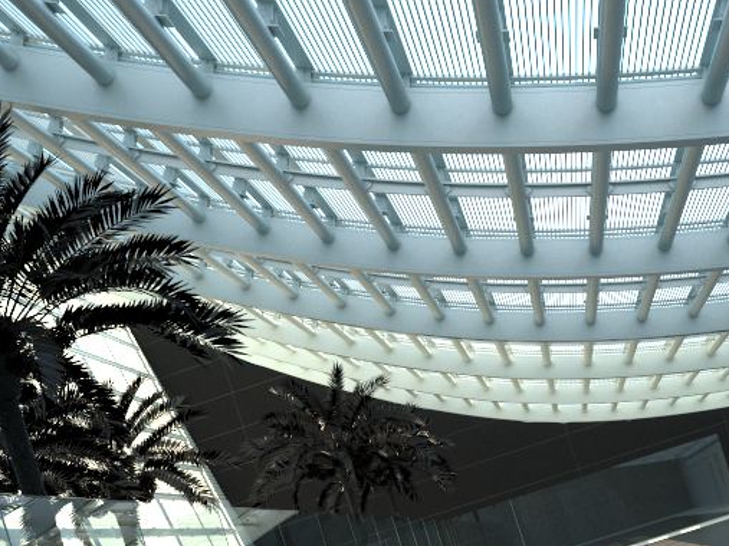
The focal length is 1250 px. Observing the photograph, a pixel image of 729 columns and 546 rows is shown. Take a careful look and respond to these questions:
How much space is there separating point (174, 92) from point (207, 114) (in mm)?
385

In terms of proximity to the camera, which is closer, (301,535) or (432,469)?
(301,535)

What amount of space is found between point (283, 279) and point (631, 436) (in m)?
20.0

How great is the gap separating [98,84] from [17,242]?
6.84 ft

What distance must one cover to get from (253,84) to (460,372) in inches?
718

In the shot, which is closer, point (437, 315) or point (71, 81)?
point (71, 81)

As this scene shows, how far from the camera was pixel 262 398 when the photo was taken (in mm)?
43801

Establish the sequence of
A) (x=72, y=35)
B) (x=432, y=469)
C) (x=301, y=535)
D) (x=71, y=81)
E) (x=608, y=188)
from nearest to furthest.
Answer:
1. (x=72, y=35)
2. (x=71, y=81)
3. (x=608, y=188)
4. (x=301, y=535)
5. (x=432, y=469)

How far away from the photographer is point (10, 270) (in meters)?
12.2

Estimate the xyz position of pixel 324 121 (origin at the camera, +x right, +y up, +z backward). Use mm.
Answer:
(-363, 1379, -12410)

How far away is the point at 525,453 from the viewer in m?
41.9

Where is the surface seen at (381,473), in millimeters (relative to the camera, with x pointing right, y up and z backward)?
(499, -6145, -38700)

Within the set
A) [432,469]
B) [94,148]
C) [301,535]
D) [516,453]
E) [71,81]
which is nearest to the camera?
[71,81]

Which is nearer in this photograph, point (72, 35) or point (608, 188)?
point (72, 35)

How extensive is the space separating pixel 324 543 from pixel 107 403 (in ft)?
20.6

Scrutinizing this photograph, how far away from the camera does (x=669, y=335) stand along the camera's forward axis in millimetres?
23447

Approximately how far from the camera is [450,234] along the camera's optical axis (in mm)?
17033

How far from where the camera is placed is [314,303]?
24693 millimetres

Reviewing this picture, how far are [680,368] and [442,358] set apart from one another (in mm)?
5656

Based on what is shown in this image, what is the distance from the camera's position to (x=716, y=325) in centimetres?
2334

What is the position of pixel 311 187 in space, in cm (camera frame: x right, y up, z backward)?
(-68, 107, -1714)

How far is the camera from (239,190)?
56.9ft

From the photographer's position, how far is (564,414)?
41.4 meters
